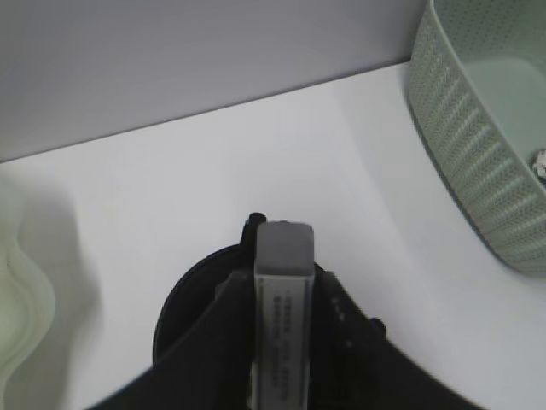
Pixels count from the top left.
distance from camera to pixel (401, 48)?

34.6 centimeters.

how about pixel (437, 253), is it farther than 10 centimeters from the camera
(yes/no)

Yes.

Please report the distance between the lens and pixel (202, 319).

9.0 centimeters.

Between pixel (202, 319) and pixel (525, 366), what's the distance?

26.0 centimeters.

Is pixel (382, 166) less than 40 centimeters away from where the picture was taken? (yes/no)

Yes.

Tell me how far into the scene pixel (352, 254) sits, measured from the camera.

29.1 centimeters.

